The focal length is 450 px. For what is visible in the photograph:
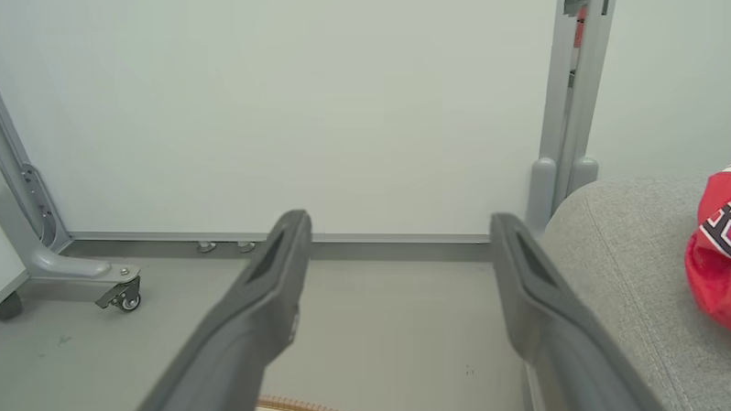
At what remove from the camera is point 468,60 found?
674 mm

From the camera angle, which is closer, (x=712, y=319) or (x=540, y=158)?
(x=712, y=319)

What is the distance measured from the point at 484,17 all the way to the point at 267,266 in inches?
25.50

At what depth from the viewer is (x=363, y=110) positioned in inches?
28.99

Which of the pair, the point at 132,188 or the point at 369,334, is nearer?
the point at 369,334

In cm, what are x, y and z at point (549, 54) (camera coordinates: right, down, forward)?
(27.5, -22.6, 65.4)

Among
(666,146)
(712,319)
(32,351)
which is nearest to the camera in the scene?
(712,319)

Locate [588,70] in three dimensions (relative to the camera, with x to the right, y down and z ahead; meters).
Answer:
(0.337, -0.203, 0.657)

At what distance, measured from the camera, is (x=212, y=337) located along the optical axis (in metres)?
0.075

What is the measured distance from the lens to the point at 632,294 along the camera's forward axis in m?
0.333

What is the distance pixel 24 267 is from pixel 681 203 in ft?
3.324

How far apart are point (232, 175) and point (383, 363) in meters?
0.427

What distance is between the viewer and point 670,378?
0.888 ft

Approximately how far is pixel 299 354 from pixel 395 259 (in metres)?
0.279

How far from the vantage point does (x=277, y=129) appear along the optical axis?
0.776 m

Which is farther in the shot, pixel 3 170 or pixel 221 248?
pixel 221 248

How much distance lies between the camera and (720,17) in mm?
590

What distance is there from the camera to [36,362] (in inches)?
30.12

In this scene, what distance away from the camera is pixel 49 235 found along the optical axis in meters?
0.926

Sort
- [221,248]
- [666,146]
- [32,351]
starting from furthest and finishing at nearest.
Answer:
1. [221,248]
2. [32,351]
3. [666,146]

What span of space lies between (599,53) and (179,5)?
25.26 inches

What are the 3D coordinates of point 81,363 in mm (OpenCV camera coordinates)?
(-466, 260, 751)

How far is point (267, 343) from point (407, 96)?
26.31 inches
